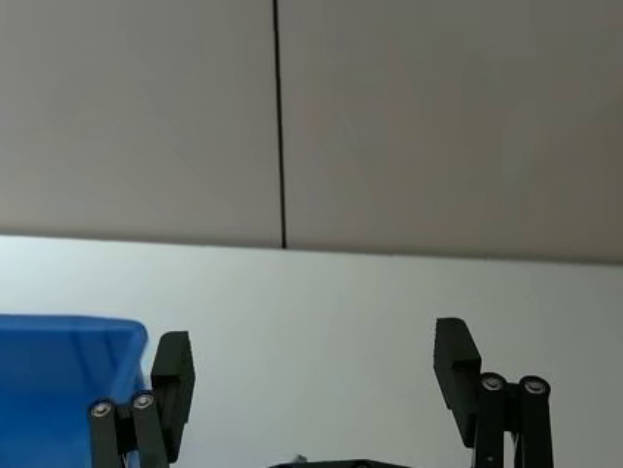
<question>Depth of pixel x=563, y=186 from the viewer?</question>
<answer>50.5 cm</answer>
<question>how far pixel x=569, y=199 from pixel x=600, y=89</question>
<answer>10.4 cm</answer>
<question>Taking depth into account, what's the distance between pixel x=516, y=252 and pixel x=105, y=445?</question>
<answer>48.1 cm</answer>
<question>the camera and pixel x=569, y=199 less than 100 cm apart? (yes/no)</question>
<answer>Yes</answer>
<question>I need to know if pixel x=516, y=252 is closer than 30 cm to the camera. (yes/no)</question>
<answer>No</answer>
<question>How far into the scene is pixel x=105, y=445, counting from the camera?</question>
<answer>14.1 cm</answer>
